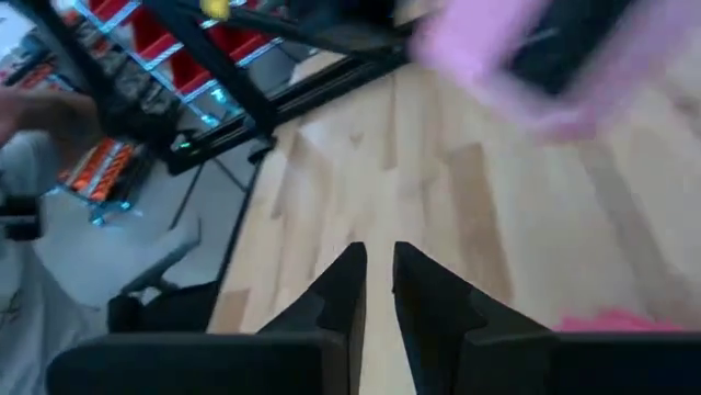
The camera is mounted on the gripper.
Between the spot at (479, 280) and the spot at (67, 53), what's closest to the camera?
spot at (479, 280)

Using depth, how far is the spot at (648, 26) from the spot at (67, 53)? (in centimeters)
69.7

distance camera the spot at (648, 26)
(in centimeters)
8.6

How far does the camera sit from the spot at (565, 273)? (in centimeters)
23.0

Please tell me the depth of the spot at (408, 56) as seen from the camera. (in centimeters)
48.1

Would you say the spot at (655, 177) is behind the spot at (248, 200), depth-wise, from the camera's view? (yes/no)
no

